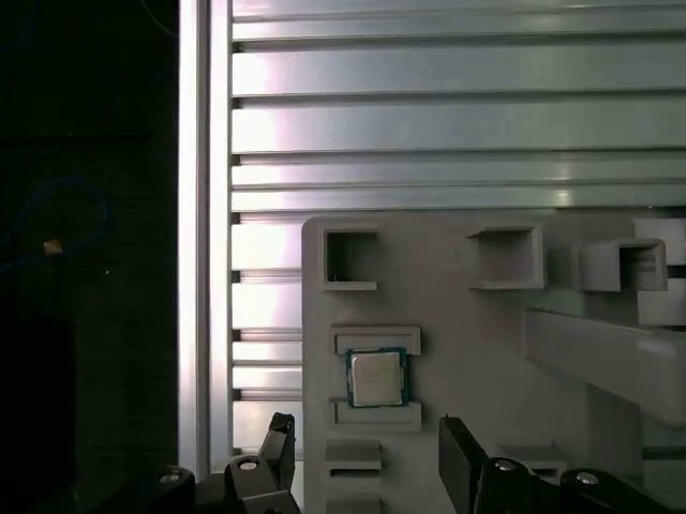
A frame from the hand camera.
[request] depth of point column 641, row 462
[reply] about 270 millimetres
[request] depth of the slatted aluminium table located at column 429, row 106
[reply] about 288 millimetres
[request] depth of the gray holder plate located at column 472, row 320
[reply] about 275 millimetres
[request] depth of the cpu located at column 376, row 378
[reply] about 262 millimetres
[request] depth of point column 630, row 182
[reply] about 282 millimetres
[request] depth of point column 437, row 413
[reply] about 274 millimetres
